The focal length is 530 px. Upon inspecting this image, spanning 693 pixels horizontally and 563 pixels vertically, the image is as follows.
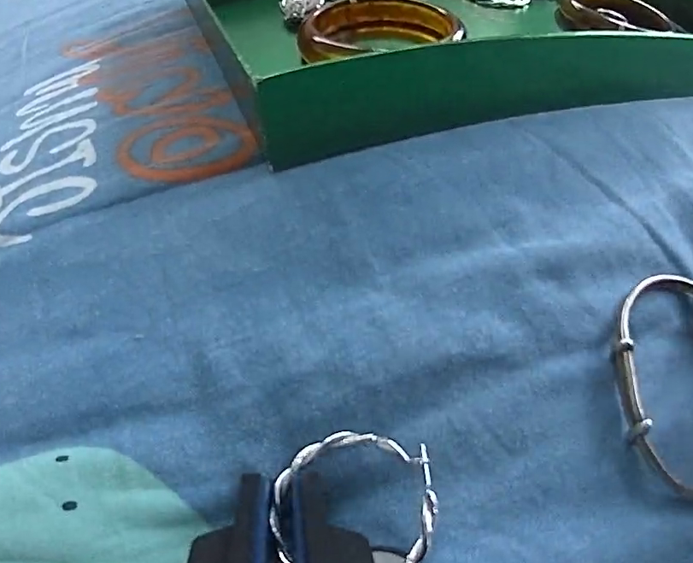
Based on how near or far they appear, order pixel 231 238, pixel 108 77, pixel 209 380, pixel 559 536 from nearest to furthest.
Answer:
1. pixel 559 536
2. pixel 209 380
3. pixel 231 238
4. pixel 108 77

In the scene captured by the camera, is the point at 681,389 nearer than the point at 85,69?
Yes

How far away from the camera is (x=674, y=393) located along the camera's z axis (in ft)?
0.398

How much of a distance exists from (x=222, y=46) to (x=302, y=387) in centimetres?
13.7

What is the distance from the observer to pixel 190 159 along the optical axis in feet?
0.588

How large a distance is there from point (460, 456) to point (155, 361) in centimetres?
8.1

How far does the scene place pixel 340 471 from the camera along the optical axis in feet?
0.376

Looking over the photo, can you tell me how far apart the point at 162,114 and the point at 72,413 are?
133mm

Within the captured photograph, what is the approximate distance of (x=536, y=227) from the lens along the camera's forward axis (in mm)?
153

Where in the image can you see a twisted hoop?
(372,457)

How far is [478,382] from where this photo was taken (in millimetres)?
126

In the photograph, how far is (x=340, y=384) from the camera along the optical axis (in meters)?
0.126

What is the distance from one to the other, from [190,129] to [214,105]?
0.71 inches

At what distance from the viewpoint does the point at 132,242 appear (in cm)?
15.6

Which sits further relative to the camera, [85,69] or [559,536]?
[85,69]

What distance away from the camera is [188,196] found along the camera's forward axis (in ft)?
0.549

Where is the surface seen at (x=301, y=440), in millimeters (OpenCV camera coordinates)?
(-10, 37, 118)

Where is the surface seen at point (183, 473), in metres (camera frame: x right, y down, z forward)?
(-0.038, 0.045, 0.113)
